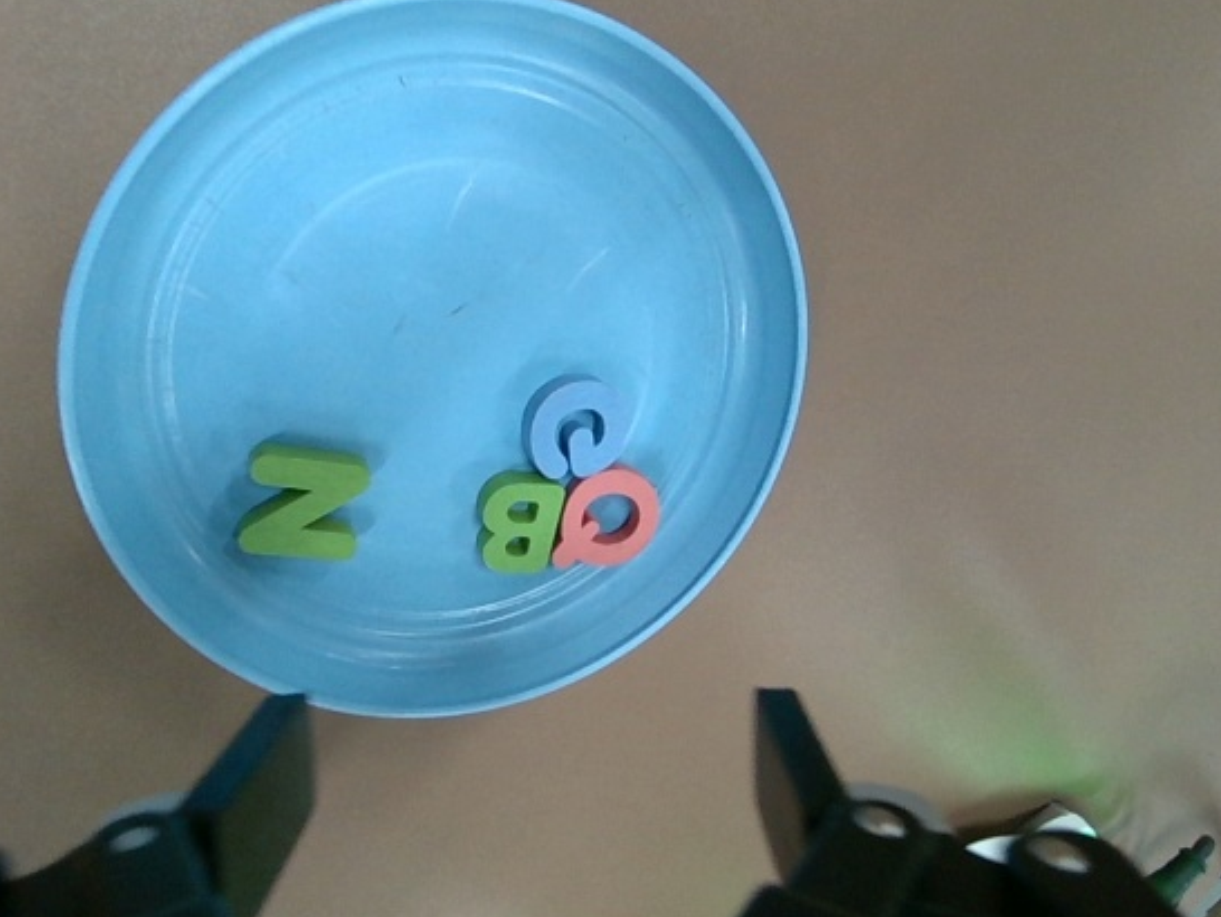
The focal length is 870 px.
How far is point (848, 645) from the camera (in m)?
0.342
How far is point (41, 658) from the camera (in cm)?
23.2
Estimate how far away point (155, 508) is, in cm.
21.8
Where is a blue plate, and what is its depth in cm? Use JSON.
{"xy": [428, 197], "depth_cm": 23.0}
